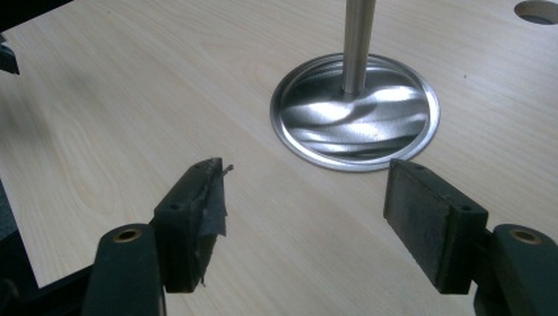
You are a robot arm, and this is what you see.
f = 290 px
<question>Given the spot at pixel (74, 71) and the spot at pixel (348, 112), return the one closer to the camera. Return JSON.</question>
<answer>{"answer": "spot at pixel (348, 112)"}</answer>
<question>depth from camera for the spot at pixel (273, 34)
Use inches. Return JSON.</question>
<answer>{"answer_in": 13}</answer>
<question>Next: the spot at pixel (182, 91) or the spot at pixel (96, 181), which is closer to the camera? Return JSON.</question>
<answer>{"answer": "spot at pixel (96, 181)"}</answer>
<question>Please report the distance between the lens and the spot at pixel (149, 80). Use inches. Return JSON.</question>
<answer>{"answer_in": 12}</answer>
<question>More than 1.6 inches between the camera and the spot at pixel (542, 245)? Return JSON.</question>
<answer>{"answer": true}</answer>
